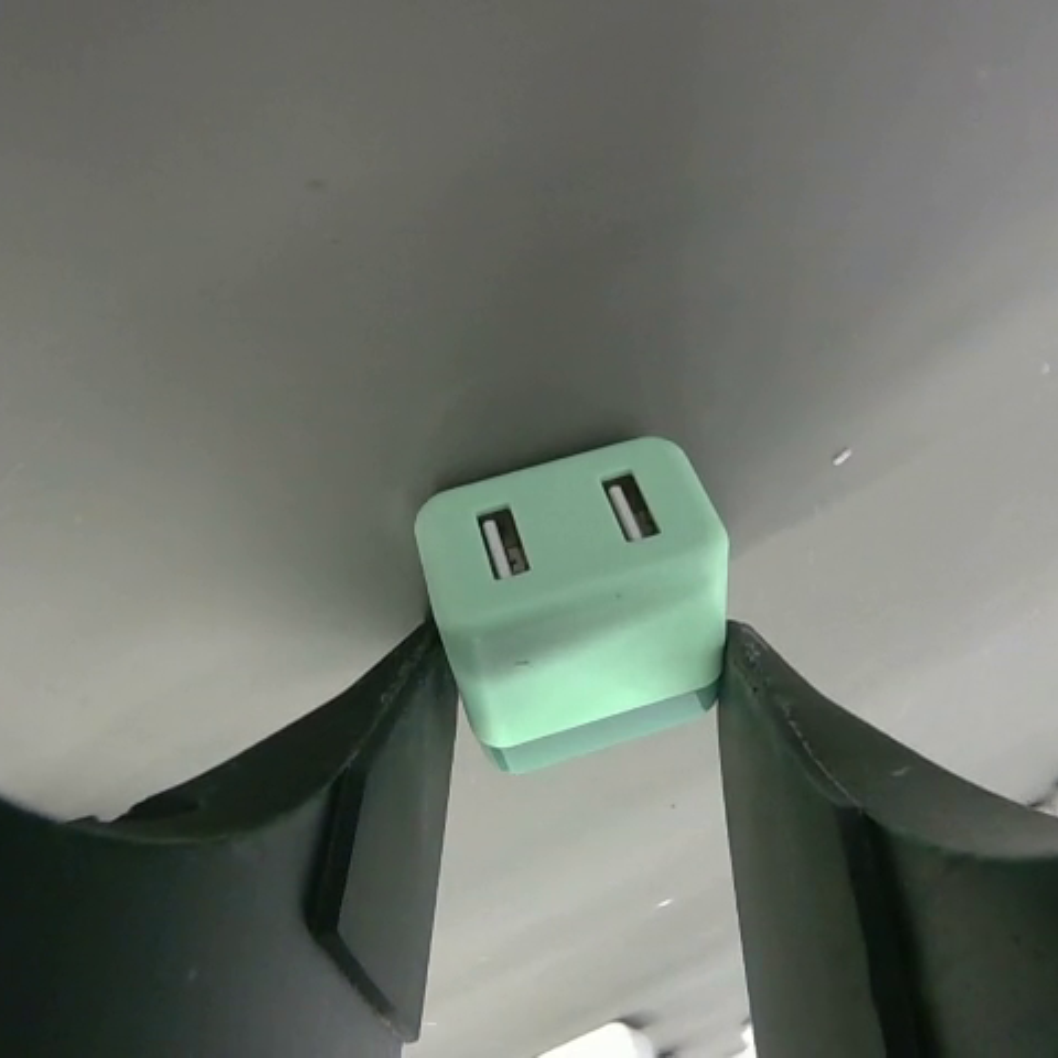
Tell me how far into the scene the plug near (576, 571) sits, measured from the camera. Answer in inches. The plug near (576, 571) sits about 4.3 in away.
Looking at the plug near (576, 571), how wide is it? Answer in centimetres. Close to 3.8 cm.
